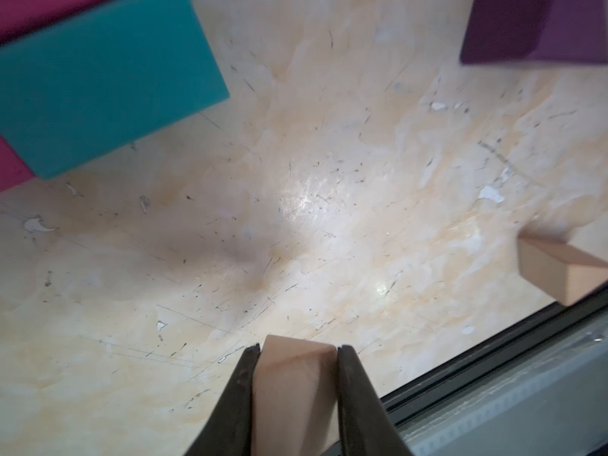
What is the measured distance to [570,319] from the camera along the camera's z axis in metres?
0.245

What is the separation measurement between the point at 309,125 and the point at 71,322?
0.424ft

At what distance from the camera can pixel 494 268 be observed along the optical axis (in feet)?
0.597

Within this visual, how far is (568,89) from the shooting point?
134 mm

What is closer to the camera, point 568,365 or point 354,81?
point 354,81

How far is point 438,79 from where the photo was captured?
0.362 feet

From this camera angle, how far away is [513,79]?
0.121 m

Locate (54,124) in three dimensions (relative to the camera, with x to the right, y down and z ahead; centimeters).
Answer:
(-6.9, -2.7, 6.6)

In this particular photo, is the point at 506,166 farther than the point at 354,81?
Yes

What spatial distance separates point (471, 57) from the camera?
4.11 inches

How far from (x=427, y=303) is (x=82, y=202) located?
19.3 centimetres

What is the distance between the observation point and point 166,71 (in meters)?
0.069

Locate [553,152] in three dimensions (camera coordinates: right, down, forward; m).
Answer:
(0.142, -0.041, 0.150)

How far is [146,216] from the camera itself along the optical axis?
9.8 centimetres

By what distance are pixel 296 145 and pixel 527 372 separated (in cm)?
30.8

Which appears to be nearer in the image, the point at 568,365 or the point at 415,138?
the point at 415,138

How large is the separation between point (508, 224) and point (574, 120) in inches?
2.40

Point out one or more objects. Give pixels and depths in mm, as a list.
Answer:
- tan triangle block (293, 386): 80 mm
